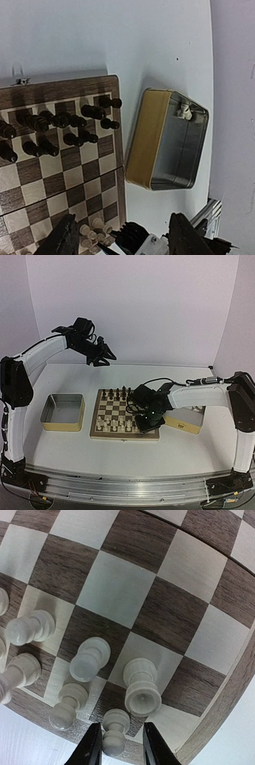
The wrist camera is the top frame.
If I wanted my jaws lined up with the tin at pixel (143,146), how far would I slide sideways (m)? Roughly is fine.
The lateral move that lines the hand up with the tin at pixel (143,146) is 0.03 meters to the right.
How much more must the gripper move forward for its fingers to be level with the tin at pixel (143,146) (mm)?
For the fingertips to be even with the tin at pixel (143,146), the arm must advance 282 millimeters.
